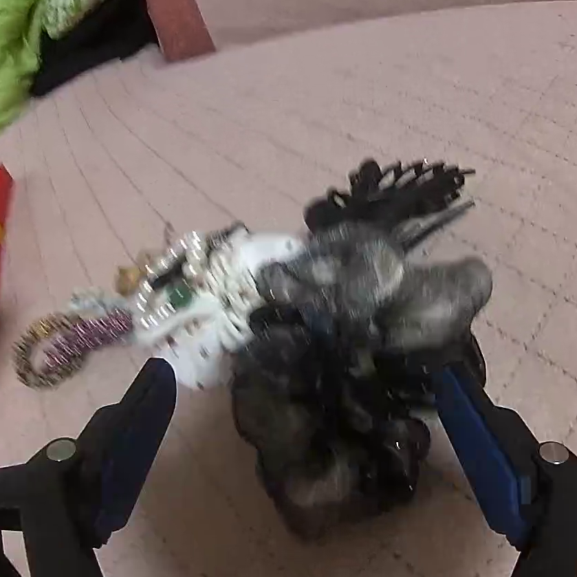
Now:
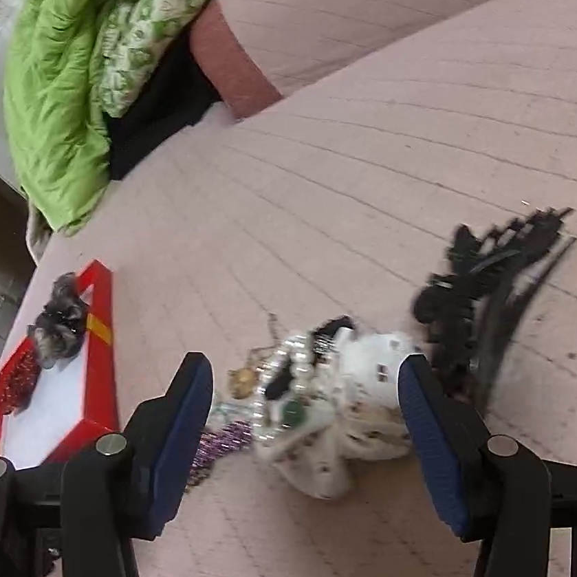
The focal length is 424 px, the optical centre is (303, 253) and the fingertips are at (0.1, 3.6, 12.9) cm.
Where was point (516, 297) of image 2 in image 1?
[407, 236]
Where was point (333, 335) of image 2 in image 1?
[230, 233]
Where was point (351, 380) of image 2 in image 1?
[243, 271]
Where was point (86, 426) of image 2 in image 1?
out of view
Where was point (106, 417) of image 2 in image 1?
out of view
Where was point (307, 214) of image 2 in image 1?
[220, 145]
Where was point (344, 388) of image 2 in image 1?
[234, 277]
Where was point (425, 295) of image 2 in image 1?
[319, 207]
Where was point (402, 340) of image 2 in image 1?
[295, 243]
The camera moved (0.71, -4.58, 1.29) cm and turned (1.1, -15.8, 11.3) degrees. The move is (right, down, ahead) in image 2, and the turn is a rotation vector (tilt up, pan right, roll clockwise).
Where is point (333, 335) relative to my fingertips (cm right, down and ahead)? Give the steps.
Same point in image 1: (230, 233)
Lens distortion: small
With the camera's turn undone = (230, 233) rotated by (-1.1, 15.8, -11.3) degrees = (345, 244)
Parallax in y = 244 - 335 = -91 px
Pixels from centre = 244 - 253 = -9 px
Depth = (focal length × move down - pixels from centre × move ahead) / parallax = (424 × (-4.58) - (-9) × 1.29) / (-91) = (-1941.92 - (-11.61)) / (-91) = -1930.31 / (-91) = 21.2 cm
Right of the camera = (x - centre x) × depth / focal length = (333 - 303) × 21.2 / 424 = 1.5 cm
Down from the camera = (y - centre y) × depth / focal length = (335 - 253) × 21.2 / 424 = 4.1 cm
From the fingertips = (right, down, depth) - fingertips = (1.5, 4.1, 21.2) - (0.1, 3.6, 12.9) = (1.4, 0.5, 8.3) cm
Would the fingertips close on that exact spot? no
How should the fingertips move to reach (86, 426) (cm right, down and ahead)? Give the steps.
Same point in image 1: out of view, so can't triangulate
Estimated depth ≈ 28.0 cm
Right of the camera ≈ -17.0 cm
Down from the camera ≈ 13.6 cm
From the fingertips = (right, down, depth) - fingertips = (-17.0, 13.6, 28.0) - (0.1, 3.6, 12.9) = (-17.1, 10.0, 15.1) cm
Would the fingertips close on that exact spot? no
